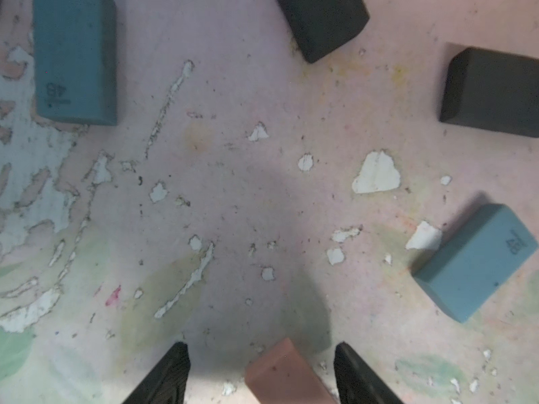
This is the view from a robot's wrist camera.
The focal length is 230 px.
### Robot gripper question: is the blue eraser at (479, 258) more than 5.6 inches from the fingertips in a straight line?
No

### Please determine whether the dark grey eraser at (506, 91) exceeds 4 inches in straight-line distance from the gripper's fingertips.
Yes

